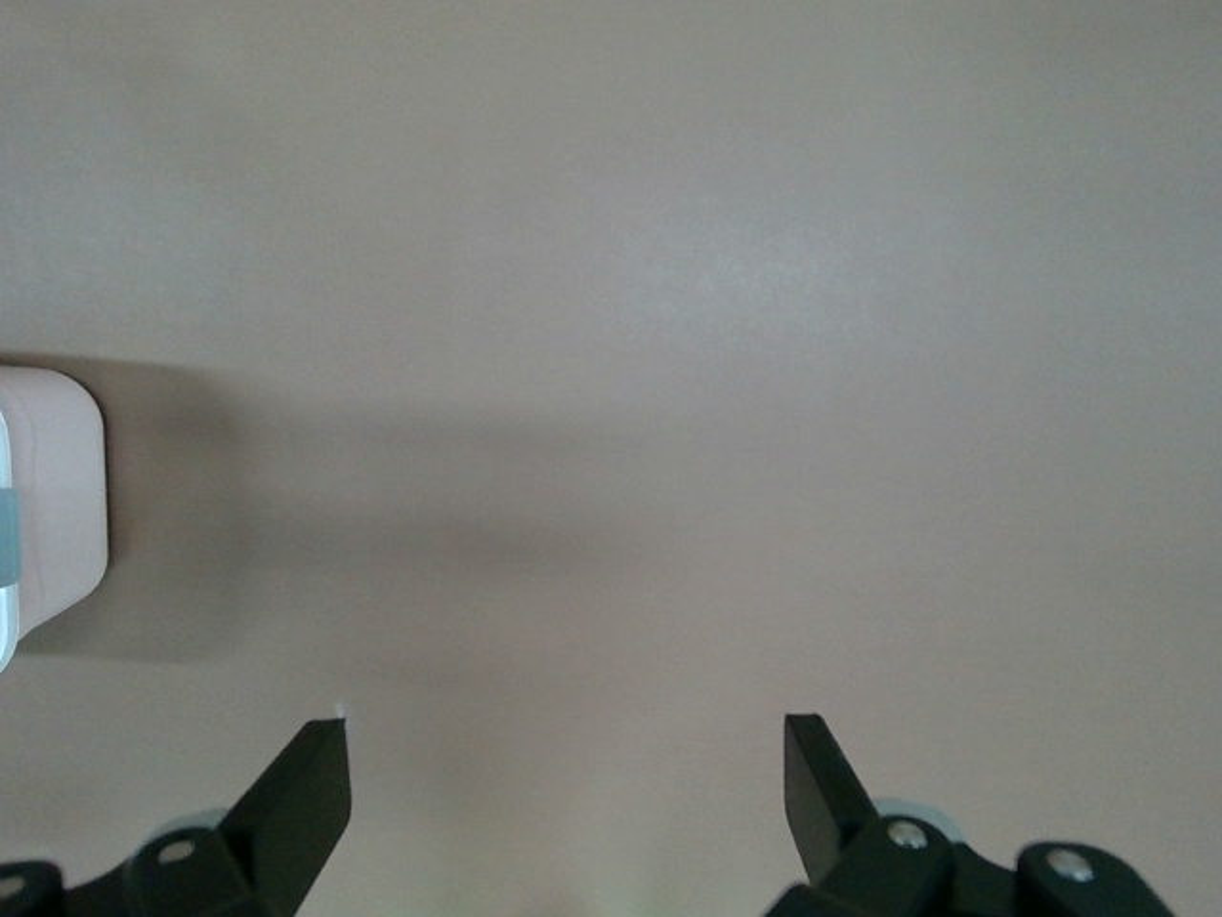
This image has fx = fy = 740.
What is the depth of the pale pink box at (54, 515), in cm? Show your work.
True span ≈ 18.6 cm
Endpoints: (54, 371), (54, 616)
Span in the image = 616 - 371 = 245 px
Depth = focal length · true span / span in the image = 740 · 18.6 / 245 = 56.2 cm
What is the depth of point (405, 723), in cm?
64.7
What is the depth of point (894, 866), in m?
0.098
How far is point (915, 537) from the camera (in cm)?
61.3
